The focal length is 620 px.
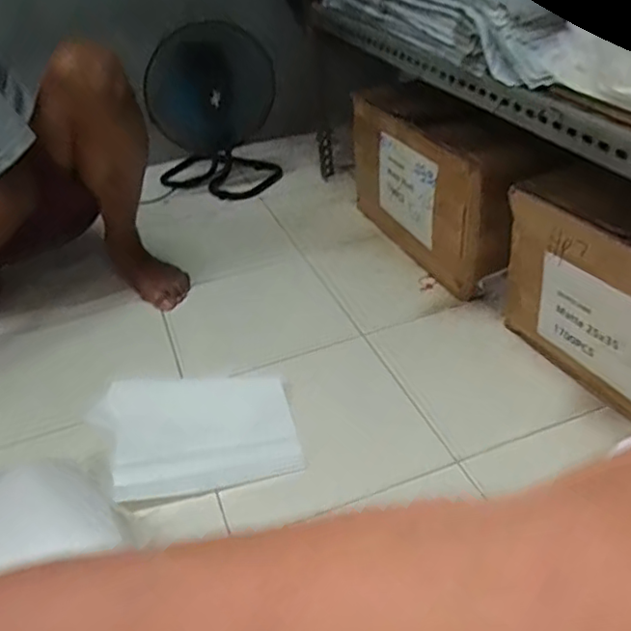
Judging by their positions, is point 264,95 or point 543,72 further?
point 264,95

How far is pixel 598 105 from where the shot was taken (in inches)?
27.32

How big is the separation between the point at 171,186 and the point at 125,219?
0.499 meters

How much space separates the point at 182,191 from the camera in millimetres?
1663

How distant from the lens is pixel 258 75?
160.0 cm

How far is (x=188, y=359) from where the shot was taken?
107.4 cm

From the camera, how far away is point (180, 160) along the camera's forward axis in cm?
168.7

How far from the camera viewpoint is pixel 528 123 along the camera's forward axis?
2.564ft

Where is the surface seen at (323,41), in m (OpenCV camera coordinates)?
(0.019, -0.640, 1.456)

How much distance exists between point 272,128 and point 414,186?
659 mm

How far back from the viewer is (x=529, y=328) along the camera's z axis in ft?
3.151

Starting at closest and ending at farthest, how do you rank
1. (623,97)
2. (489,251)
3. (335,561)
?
(335,561) → (623,97) → (489,251)

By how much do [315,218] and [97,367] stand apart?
0.617 metres

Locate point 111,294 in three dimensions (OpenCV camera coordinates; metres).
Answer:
(-0.407, -0.041, 1.247)

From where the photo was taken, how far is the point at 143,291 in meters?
1.169

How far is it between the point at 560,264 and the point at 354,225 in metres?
0.592

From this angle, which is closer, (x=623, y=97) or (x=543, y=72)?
(x=623, y=97)

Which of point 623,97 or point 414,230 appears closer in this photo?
point 623,97

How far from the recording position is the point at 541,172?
2.913ft

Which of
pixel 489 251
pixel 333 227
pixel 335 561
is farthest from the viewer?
pixel 333 227

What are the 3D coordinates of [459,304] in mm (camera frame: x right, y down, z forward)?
(258, -20, 1117)

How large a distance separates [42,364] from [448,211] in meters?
0.727

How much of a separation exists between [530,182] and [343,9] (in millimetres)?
609
